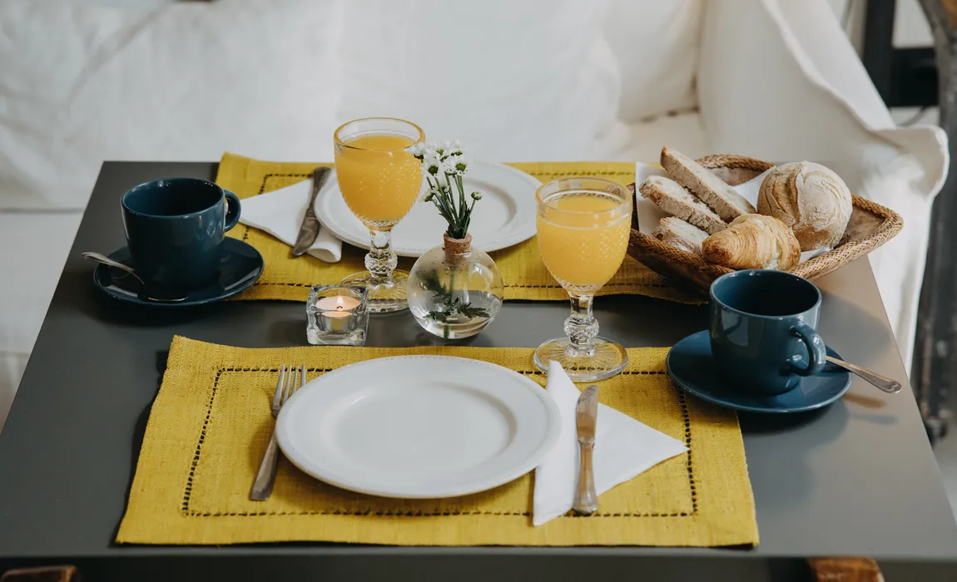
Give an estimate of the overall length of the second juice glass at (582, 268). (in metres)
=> 0.172
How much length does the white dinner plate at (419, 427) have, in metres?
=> 0.219
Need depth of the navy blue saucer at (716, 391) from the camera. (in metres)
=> 1.165
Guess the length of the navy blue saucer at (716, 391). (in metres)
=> 0.140
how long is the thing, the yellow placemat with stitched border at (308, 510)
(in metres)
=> 0.451
